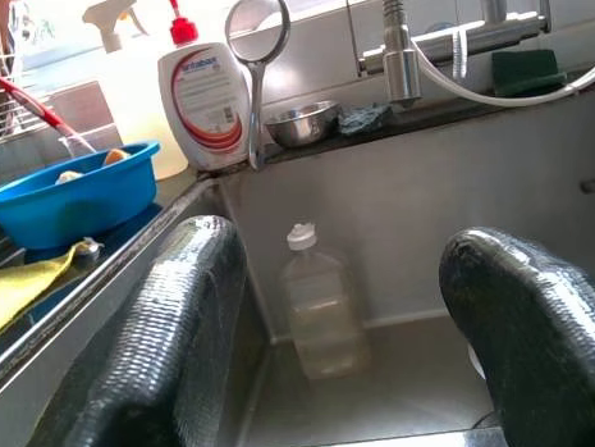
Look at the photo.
* **the spot at pixel (x=539, y=304) distance from viewpoint:** 6.8 centimetres.
* **the spot at pixel (x=27, y=104) range from camera:** 56.2 centimetres.
* **line length the spot at pixel (x=27, y=104) to the spot at pixel (x=547, y=347):** 61.2 centimetres.
* **depth at the spot at pixel (x=76, y=260):** 38.9 centimetres.
* **measured depth of the spot at pixel (x=547, y=347):** 6.5 centimetres.
* **the spot at pixel (x=143, y=297) range from camera:** 6.8 centimetres.
* **the spot at pixel (x=398, y=162) depth from viewpoint:** 52.7 centimetres.
* **distance from camera to the spot at pixel (x=435, y=220):** 54.3 centimetres.
